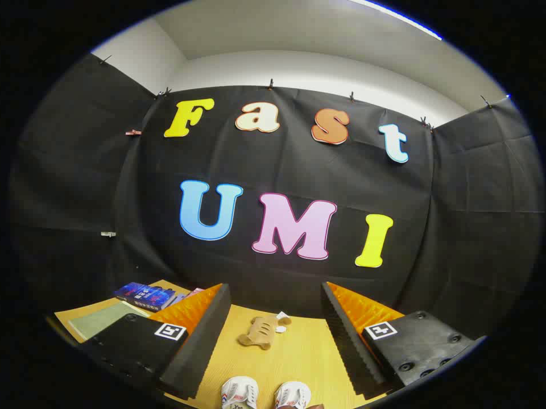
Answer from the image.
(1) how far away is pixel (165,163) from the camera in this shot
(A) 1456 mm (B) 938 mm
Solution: B
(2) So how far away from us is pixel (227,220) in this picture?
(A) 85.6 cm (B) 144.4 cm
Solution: A
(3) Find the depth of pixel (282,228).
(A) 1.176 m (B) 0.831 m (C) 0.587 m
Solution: B
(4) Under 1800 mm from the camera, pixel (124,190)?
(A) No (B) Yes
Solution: B
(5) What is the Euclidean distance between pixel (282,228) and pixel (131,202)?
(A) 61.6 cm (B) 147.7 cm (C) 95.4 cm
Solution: C
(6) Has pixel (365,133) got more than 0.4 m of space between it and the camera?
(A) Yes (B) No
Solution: A
